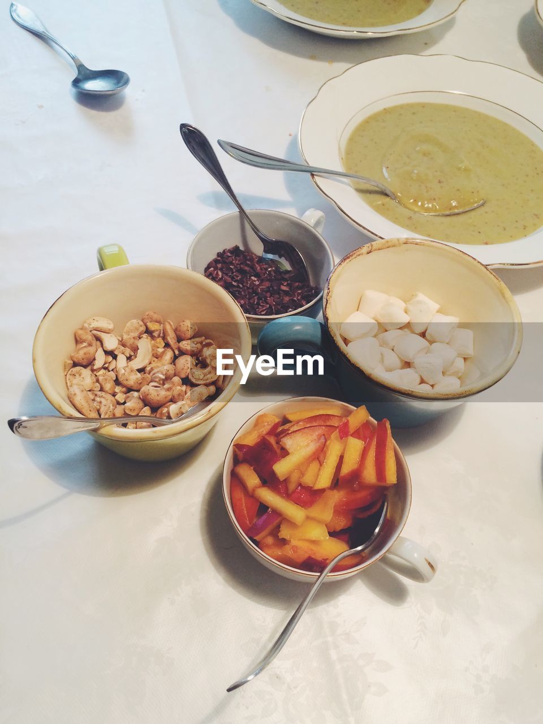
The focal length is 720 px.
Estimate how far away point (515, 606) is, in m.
0.365
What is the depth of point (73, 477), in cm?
38.9
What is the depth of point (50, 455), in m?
0.395
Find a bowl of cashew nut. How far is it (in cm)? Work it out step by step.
Position in the image: (141, 356)
Endpoints: (33, 360), (250, 351)
Size in the image = sqrt((250 - 33)^2 + (360 - 351)^2) = 217 px
True size: about 11.8 cm
Distance = focal length * true size / size in the image = 720 * 11.8 / 217 = 39.2 cm
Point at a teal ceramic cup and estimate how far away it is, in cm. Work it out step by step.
Position in the image: (404, 282)
Endpoints: (258, 339), (519, 313)
Size in the image = sqrt((519 - 258)^2 + (339 - 313)^2) = 262 px
True size: about 14.6 cm
Distance = focal length * true size / size in the image = 720 * 14.6 / 262 = 40.1 cm
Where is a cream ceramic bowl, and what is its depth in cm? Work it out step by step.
Position in the image: (126, 306)
Endpoints: (35, 341), (250, 345)
Size in the image = sqrt((250 - 35)^2 + (345 - 341)^2) = 215 px
True size: about 11.5 cm
Distance = focal length * true size / size in the image = 720 * 11.5 / 215 = 38.5 cm
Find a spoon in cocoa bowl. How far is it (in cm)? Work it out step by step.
Position in the image: (217, 172)
Endpoints: (181, 124), (304, 281)
Size in the image = sqrt((304 - 181)^2 + (281 - 124)^2) = 199 px
True size: about 12.7 cm
Distance = focal length * true size / size in the image = 720 * 12.7 / 199 = 45.9 cm
